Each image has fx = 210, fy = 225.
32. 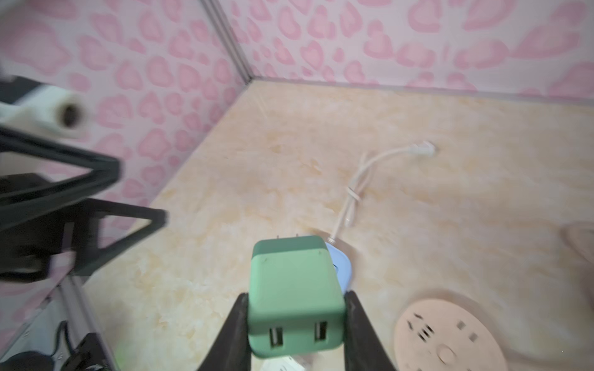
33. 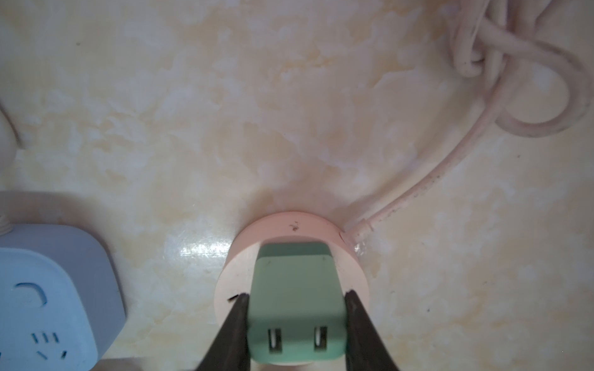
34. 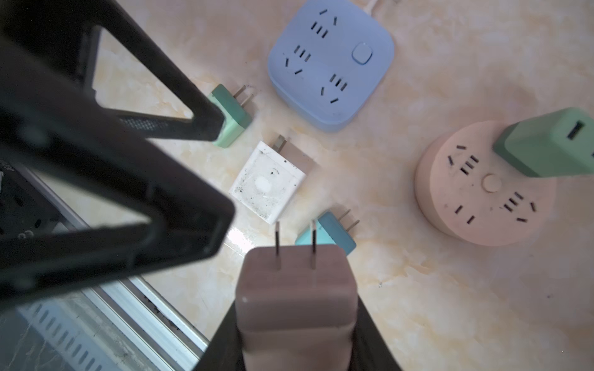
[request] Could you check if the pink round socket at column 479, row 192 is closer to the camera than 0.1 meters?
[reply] no
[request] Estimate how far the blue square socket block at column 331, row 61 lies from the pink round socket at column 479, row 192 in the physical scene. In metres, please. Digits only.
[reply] 0.167
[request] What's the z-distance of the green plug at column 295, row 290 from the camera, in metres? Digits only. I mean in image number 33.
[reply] 0.089
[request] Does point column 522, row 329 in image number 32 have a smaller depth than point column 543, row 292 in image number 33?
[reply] no
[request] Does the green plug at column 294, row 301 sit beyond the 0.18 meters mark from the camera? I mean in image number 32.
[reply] no
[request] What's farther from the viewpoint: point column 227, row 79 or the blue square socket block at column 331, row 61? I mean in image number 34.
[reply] point column 227, row 79
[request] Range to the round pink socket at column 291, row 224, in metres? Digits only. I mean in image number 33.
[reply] 0.131
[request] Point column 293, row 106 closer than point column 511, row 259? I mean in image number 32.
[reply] no
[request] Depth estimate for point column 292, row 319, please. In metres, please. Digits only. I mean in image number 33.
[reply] 0.080
